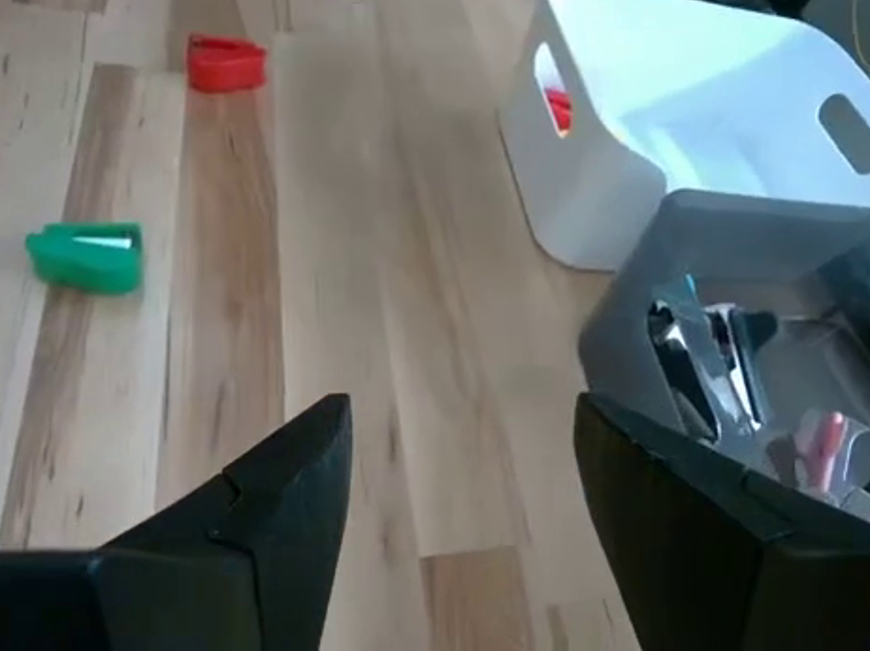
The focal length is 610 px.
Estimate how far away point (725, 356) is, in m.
0.257
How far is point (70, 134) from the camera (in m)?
0.272
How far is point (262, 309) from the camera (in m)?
0.250
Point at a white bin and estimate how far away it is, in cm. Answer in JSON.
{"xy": [697, 79], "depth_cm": 37.4}
